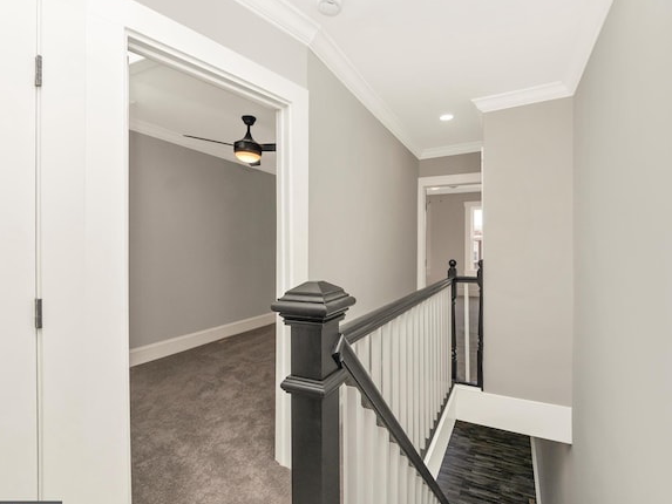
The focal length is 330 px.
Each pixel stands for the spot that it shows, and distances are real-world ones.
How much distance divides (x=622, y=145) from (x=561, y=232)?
4.25ft

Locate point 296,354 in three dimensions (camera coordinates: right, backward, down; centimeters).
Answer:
(-9, -74, 23)

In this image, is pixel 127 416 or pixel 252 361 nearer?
pixel 127 416

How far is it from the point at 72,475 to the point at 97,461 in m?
0.07

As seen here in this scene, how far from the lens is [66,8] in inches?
41.5

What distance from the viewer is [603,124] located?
5.76 ft

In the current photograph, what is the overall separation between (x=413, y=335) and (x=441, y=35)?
1790mm

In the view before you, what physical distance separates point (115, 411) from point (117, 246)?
0.57 m

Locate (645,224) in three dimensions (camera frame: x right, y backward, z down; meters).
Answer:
(1.16, -1.21, -0.10)

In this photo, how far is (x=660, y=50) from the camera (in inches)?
43.0

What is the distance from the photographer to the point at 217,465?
5.84ft

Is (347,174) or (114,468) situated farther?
(347,174)

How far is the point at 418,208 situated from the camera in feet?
14.5

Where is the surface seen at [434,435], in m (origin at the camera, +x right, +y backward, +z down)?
(0.69, -2.32, 1.28)

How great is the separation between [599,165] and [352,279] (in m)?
1.70

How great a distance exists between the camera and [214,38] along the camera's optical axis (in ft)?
4.80

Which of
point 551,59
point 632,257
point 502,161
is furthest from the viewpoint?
point 502,161

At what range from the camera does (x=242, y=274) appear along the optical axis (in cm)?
471

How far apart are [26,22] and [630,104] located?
2.19 meters

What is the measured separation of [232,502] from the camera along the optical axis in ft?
5.03

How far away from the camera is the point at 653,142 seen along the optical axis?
115 cm

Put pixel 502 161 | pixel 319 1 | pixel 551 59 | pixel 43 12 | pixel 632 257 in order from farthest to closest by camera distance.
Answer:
1. pixel 502 161
2. pixel 551 59
3. pixel 319 1
4. pixel 632 257
5. pixel 43 12

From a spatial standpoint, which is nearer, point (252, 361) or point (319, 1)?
point (319, 1)
